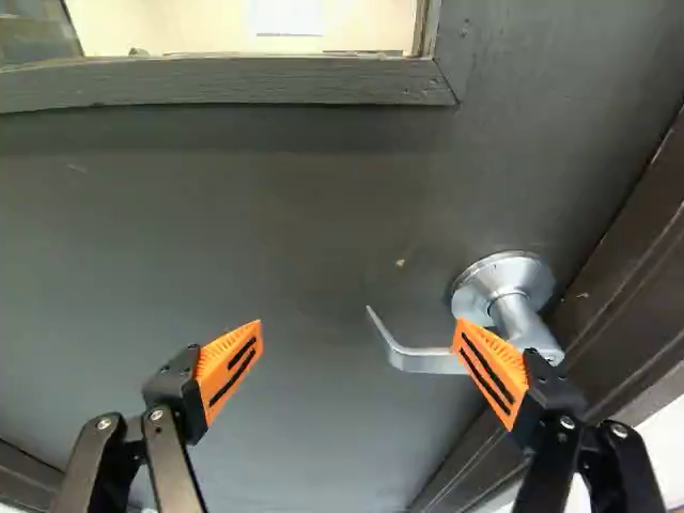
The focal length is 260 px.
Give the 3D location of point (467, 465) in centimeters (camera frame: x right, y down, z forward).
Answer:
(19.3, 32.7, 41.6)

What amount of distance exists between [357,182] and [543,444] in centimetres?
16.5

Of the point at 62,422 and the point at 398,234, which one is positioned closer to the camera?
the point at 398,234

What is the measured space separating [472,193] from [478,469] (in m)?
0.435

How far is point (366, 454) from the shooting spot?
479 millimetres

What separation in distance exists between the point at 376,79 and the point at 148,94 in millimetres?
127

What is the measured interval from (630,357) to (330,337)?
9.65 inches

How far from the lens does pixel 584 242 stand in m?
0.203

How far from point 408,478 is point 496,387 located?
0.606 metres

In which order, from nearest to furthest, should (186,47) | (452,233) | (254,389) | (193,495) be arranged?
(193,495), (186,47), (452,233), (254,389)

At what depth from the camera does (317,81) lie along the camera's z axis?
137 mm

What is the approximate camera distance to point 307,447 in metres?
0.453

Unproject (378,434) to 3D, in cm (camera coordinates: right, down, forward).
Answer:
(4.6, 27.9, 42.5)

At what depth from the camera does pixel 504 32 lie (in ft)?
0.429

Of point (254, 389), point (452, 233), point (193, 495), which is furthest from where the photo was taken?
point (254, 389)

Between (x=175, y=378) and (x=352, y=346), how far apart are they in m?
0.191

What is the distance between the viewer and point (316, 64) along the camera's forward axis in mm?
133

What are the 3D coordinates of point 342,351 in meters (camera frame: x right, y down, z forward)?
(-0.010, 0.094, 0.288)

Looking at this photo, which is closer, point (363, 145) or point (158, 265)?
point (363, 145)

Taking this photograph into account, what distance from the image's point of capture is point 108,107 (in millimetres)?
149

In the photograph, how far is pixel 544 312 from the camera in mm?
247

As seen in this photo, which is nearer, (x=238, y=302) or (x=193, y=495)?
(x=193, y=495)

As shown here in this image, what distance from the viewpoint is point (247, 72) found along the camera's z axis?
13.4 cm
